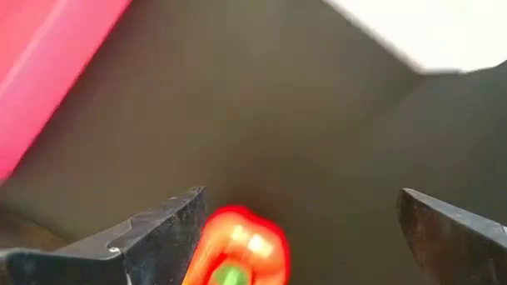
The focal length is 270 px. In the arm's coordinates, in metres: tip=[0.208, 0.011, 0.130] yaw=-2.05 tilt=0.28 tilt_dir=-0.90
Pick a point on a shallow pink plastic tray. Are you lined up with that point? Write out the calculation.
Shallow pink plastic tray: pixel (54, 30)
Going straight down, the gripper lands at: (262, 160)
Offset right in the picture: about -0.141 m
Offset up in the picture: about 0.094 m
Picture right, in the arm's axes = (cos(yaw), sin(yaw)) = (cos(-2.05), sin(-2.05)) = (-0.461, -0.887)
Picture up, in the arm's axes = (-sin(yaw), cos(yaw)) = (0.887, -0.461)
Move = offset right * picture right + offset up * picture up = -0.141 * (-0.461, -0.887) + 0.094 * (0.887, -0.461) = (0.148, 0.082) m
Goal = tip + move = (0.208, 0.011) + (0.148, 0.082) = (0.356, 0.093) m
Length of the move = sqrt(0.148^2 + 0.082^2) = 0.169 m
Lined up (within 0.02 m)? 0.169 >= 0.02, so no
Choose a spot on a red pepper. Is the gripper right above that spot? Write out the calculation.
Red pepper: pixel (237, 271)
Going straight down, the gripper lands at: (262, 160)
Offset right in the picture: about -0.023 m
Offset up in the picture: about -0.080 m
Picture right, in the arm's axes = (cos(yaw), sin(yaw)) = (cos(-2.05), sin(-2.05)) = (-0.461, -0.887)
Picture up, in the arm's axes = (-sin(yaw), cos(yaw)) = (0.887, -0.461)
Move = offset right * picture right + offset up * picture up = -0.023 * (-0.461, -0.887) + (-0.080) * (0.887, -0.461) = (-0.060, 0.057) m
Goal = tip + move = (0.208, 0.011) + (-0.060, 0.057) = (0.148, 0.068) m
Length of the move = sqrt((-0.060)^2 + 0.057^2) = 0.083 m
Lined up (within 0.02 m)? 0.083 >= 0.02, so no
